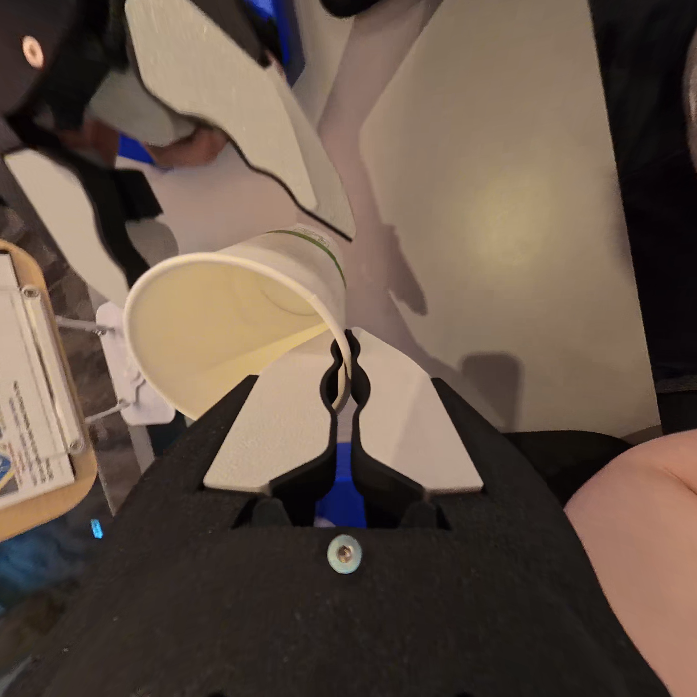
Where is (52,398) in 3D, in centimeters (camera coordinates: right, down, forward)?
(-36.1, 6.0, 35.6)

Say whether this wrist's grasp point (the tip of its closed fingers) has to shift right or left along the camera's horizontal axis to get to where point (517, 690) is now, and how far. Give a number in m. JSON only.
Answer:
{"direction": "right", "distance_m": 0.022}

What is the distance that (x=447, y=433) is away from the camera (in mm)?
77

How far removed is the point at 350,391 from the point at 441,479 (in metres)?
0.058

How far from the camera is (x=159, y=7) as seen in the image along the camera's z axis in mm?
83

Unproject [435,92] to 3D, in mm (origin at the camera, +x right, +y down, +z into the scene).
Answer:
(76, -224, 256)

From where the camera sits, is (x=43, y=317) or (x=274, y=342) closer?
(x=274, y=342)

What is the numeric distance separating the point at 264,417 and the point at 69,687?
0.051 metres

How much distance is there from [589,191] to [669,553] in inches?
9.48

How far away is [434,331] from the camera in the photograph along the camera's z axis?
0.947ft

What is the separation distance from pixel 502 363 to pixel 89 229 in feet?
0.966

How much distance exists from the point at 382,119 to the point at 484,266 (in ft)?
0.559

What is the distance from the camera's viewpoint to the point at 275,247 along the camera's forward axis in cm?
11.6

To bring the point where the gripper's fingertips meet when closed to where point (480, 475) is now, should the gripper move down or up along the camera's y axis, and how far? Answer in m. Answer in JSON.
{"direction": "down", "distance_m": 0.037}

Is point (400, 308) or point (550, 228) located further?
point (400, 308)

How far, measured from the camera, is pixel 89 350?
2035mm

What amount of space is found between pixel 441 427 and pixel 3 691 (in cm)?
575.1

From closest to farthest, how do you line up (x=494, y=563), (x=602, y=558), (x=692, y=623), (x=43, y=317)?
1. (x=494, y=563)
2. (x=692, y=623)
3. (x=602, y=558)
4. (x=43, y=317)

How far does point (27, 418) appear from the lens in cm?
34.2

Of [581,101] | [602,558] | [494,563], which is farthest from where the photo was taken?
[581,101]

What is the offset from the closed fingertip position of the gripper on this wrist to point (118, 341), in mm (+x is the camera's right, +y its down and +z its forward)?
(-408, -5, 375)

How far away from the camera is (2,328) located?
33.7cm

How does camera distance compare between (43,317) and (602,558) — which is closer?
(602,558)

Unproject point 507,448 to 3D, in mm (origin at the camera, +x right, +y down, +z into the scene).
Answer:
(40, 25, 73)

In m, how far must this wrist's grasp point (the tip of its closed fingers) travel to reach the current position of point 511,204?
0.204

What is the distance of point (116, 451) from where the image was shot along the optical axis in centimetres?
211.2

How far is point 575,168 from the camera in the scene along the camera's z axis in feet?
0.733
